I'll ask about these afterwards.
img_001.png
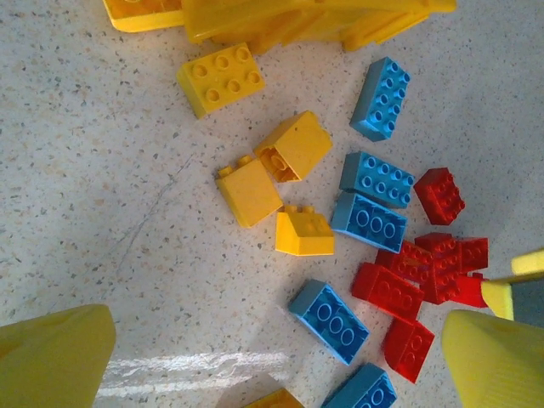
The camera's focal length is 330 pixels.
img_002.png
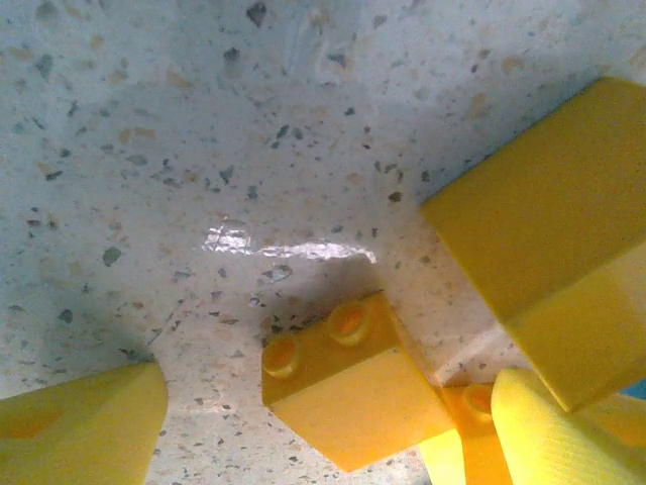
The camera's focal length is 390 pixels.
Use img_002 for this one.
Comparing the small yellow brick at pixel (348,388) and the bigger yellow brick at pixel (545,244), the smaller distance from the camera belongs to the bigger yellow brick.
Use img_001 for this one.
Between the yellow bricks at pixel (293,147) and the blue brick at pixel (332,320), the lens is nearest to the yellow bricks.
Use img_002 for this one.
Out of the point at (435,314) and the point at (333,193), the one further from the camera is the point at (435,314).
